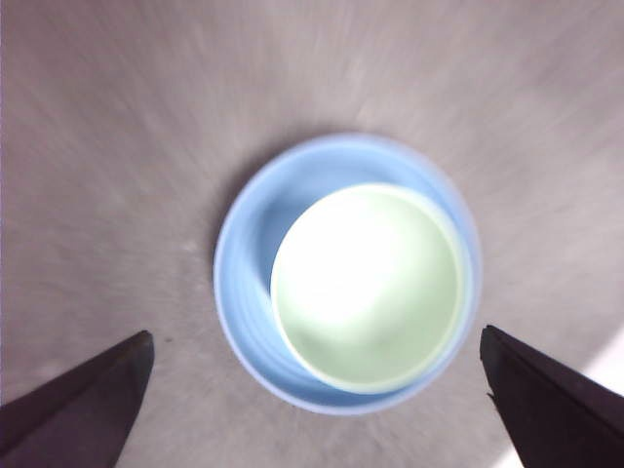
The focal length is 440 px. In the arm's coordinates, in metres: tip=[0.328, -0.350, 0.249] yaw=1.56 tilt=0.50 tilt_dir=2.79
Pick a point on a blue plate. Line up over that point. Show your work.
Blue plate: pixel (326, 165)
Where the gripper would land: (276, 309)
Gap right in the image: about 0.039 m
Gap up in the image: about 0.103 m
Image right, in the arm's axes = (cos(yaw), sin(yaw)) = (cos(1.56), sin(1.56)) = (0.011, 1.000)
Image up, in the arm's axes = (-sin(yaw), cos(yaw)) = (-1.000, 0.011)
Move = gap right * image right + gap up * image up = 0.039 * (0.011, 1.000) + 0.103 * (-1.000, 0.011) = (-0.103, 0.040) m
Target = tip + move = (0.328, -0.350) + (-0.103, 0.040) = (0.225, -0.310) m
Distance to move = sqrt((-0.103)^2 + 0.040^2) = 0.110 m
Already lined up (within 0.02 m)? 0.110 >= 0.02, so no
